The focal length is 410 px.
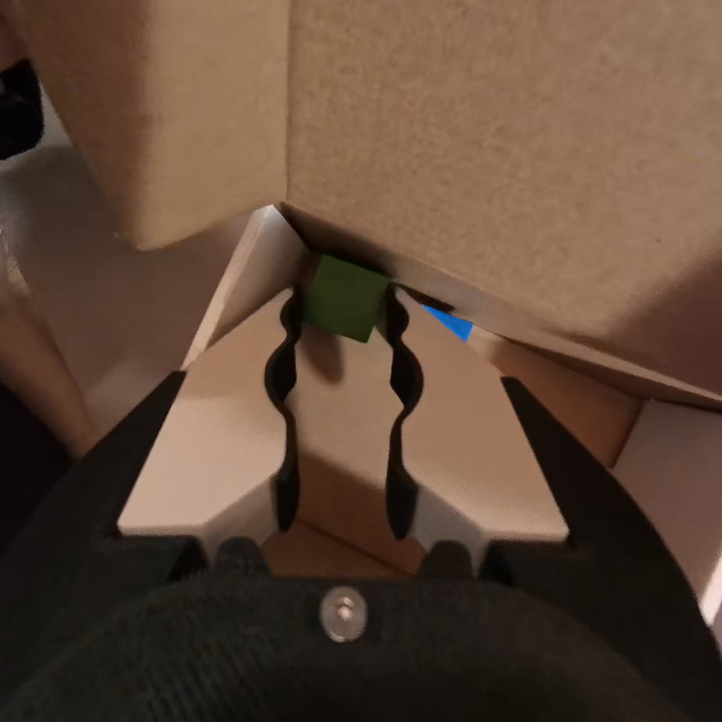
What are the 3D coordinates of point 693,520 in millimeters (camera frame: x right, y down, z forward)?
(97, 45, 131)

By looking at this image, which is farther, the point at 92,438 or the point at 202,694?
the point at 92,438

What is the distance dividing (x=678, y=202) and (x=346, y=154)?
6.6 centimetres

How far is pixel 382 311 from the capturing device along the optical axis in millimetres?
155

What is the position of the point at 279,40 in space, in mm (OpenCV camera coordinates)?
(-15, -58, 69)

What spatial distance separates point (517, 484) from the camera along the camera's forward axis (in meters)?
0.073

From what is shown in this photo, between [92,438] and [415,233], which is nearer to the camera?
[415,233]

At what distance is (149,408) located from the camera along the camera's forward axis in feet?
0.273

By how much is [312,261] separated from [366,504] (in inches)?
3.94

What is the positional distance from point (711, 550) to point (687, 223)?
94mm

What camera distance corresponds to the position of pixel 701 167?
7.1 cm

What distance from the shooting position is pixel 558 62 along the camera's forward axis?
0.063m

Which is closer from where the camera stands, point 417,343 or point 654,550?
point 654,550

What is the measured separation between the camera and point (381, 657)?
50 mm

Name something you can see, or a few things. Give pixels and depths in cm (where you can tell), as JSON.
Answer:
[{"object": "blue cube", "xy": [448, 321]}, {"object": "mailer box", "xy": [247, 276], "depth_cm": 12.1}, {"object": "brown lid", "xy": [547, 46], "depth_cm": 6.1}, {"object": "green cube", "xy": [344, 295], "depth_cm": 14.0}]

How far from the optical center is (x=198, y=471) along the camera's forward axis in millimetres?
72

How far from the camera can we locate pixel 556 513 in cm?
6.9

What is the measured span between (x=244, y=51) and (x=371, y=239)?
53 millimetres
